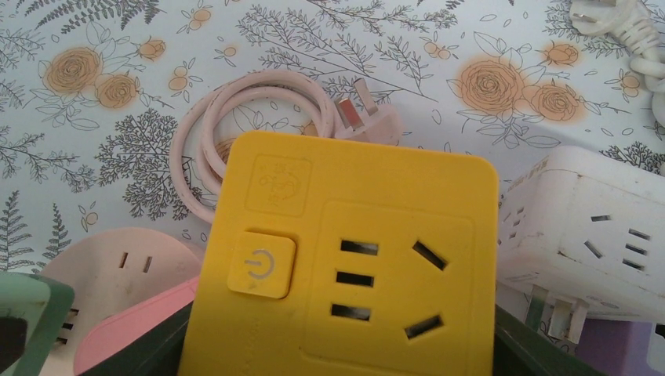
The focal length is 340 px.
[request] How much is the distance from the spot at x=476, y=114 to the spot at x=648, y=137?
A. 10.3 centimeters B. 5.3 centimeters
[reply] A.
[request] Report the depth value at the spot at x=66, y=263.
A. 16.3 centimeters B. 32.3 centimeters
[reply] A.
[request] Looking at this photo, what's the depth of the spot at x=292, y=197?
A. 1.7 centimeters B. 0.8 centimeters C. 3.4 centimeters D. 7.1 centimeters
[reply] D.
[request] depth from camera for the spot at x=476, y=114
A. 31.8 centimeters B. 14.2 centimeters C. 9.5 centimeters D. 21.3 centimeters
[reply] D.
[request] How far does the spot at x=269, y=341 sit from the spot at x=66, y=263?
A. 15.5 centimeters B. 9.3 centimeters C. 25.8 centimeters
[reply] A.
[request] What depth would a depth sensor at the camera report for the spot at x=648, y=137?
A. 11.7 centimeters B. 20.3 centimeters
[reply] B.
